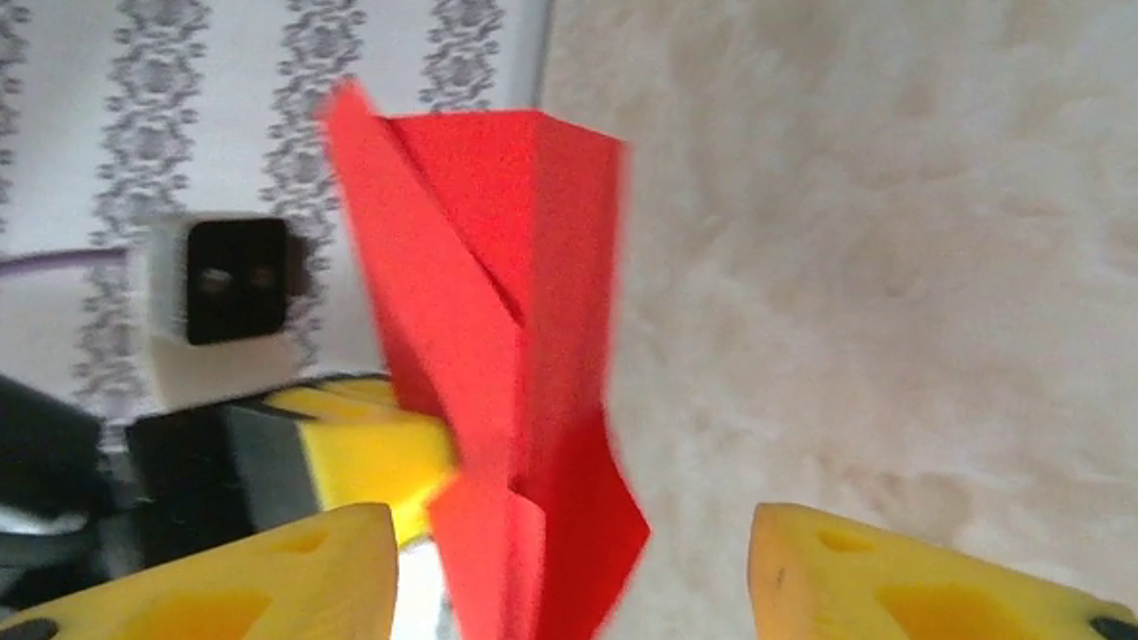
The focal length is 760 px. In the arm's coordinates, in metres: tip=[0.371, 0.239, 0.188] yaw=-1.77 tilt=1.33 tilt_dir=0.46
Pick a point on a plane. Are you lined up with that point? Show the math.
Plane: at (502, 363)
Going straight down, the gripper lands: right of the image
Offset right in the image ≈ -0.090 m
Offset up in the image ≈ 0.049 m
Image right, in the arm's axes = (cos(yaw), sin(yaw)) = (cos(-1.77), sin(-1.77)) = (-0.198, -0.980)
Image up, in the arm's axes = (-sin(yaw), cos(yaw)) = (0.980, -0.198)
Move = offset right × image right + offset up × image up = -0.090 × (-0.198, -0.980) + 0.049 × (0.980, -0.198) = (0.066, 0.078) m
Goal = tip + move = (0.371, 0.239) + (0.066, 0.078) = (0.437, 0.317) m
Distance to move = √(0.066² + 0.078²) = 0.102 m
Lined up (within 0.02 m)? 0.102 ≥ 0.02, so no
